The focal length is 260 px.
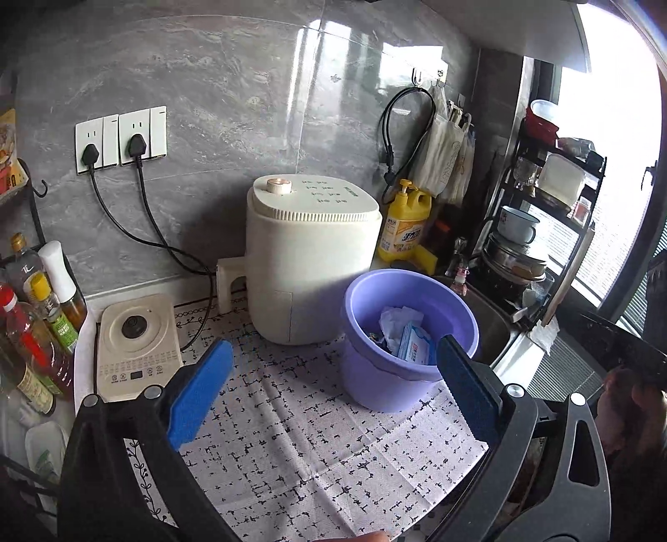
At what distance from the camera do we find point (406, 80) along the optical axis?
0.499 meters

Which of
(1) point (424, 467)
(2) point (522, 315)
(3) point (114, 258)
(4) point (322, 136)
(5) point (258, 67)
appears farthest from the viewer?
(2) point (522, 315)

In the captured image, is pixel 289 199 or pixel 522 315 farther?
pixel 522 315

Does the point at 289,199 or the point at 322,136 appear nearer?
the point at 289,199

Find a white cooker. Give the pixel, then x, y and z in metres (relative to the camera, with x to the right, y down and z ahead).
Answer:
(311, 259), at (-0.029, -0.011, 0.346)

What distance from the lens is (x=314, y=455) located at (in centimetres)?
29.0

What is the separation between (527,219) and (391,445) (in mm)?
707

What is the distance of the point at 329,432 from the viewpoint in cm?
32.5

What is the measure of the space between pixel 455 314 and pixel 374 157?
0.423m

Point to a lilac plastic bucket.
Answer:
(377, 375)

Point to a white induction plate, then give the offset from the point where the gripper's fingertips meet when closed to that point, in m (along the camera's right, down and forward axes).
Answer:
[138,346], offset (-0.338, 0.103, 0.206)

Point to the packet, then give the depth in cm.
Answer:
(413, 344), 35.2 cm

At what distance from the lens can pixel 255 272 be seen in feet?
1.237

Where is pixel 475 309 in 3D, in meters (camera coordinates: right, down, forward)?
(0.435, 0.127, 0.690)

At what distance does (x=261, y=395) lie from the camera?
1.170 feet

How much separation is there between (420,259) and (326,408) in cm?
53.8

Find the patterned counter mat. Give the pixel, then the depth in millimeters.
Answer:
[317, 455], 290 millimeters

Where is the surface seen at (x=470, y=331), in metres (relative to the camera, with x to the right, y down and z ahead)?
(0.197, 0.092, 0.321)

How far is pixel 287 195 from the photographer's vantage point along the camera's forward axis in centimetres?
35.9

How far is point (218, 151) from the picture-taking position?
394 millimetres

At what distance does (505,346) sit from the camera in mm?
526

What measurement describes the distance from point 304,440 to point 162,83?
23.41 inches
